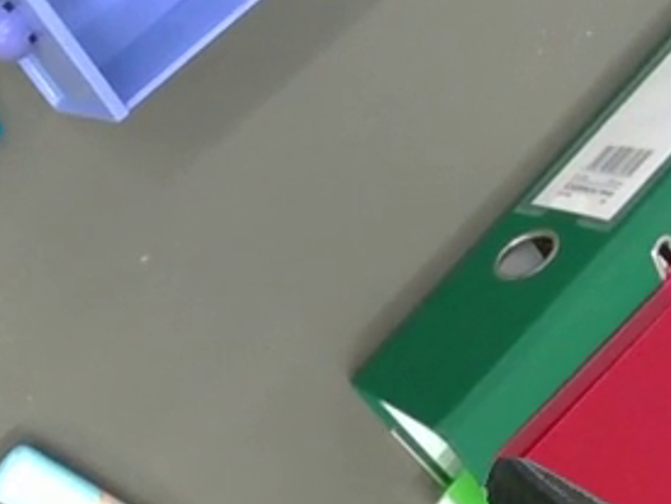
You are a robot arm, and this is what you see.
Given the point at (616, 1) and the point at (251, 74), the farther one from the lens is the point at (616, 1).
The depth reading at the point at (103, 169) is 14.3 inches.
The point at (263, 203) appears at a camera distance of 15.6 inches.
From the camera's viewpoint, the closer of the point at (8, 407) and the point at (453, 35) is the point at (8, 407).
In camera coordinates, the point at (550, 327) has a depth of 15.1 inches.
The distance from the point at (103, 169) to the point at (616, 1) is 10.1 inches.
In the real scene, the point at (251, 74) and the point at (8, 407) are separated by 6.4 inches, point to point.
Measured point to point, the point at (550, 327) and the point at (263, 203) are 4.9 inches apart.
